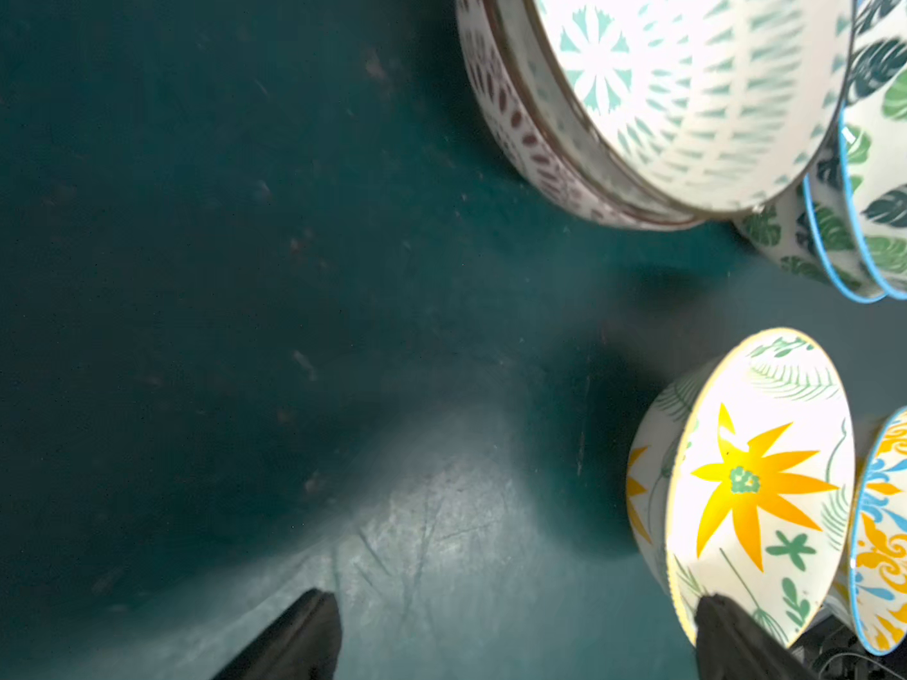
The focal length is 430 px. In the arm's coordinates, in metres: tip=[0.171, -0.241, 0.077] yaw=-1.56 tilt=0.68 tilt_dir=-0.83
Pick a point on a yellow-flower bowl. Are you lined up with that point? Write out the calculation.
Yellow-flower bowl: pixel (754, 479)
Spot straight below the gripper: (422, 524)
Gap right in the image ≈ 0.154 m
Gap up in the image ≈ -0.001 m
Image right, in the arm's axes = (cos(yaw), sin(yaw)) = (cos(-1.56), sin(-1.56)) = (0.011, -1.000)
Image up, in the arm's axes = (-sin(yaw), cos(yaw)) = (1.000, 0.011)
Move = gap right · image right + gap up · image up = 0.154 · (0.011, -1.000) + (-0.001) · (1.000, 0.011) = (0.001, -0.154) m
Goal = tip + move = (0.171, -0.241) + (0.001, -0.154) = (0.172, -0.395) m
Distance to move = √(0.001² + (-0.154)²) = 0.154 m
Lined up (within 0.02 m)? 0.154 ≥ 0.02, so no
